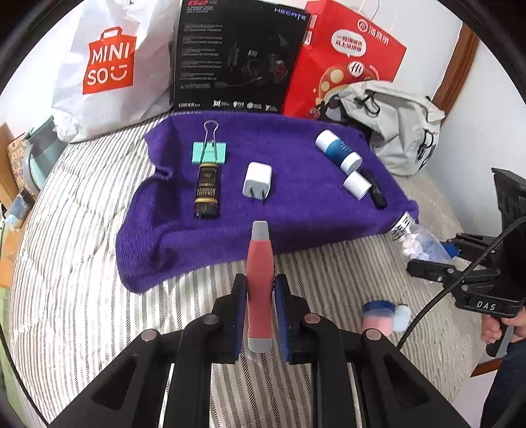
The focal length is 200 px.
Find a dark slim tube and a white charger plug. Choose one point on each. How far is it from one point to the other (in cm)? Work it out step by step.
Dark slim tube: pixel (207, 193), depth: about 20.0 cm
White charger plug: pixel (257, 181), depth: about 20.4 cm
Difference across the image: about 5.3 cm
Depth difference = 20.4 - 20.0 = 0.4 cm
Total distance = sqrt(difference across the image^2 + depth difference^2) = sqrt(5.3^2 + 0.4^2) = 5.3 cm
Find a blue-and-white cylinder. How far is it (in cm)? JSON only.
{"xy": [339, 151], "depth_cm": 27.2}
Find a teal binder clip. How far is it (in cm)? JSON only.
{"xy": [209, 152], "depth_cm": 23.4}
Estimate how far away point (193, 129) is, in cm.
25.3
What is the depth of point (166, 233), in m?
0.141
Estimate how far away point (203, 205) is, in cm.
19.1
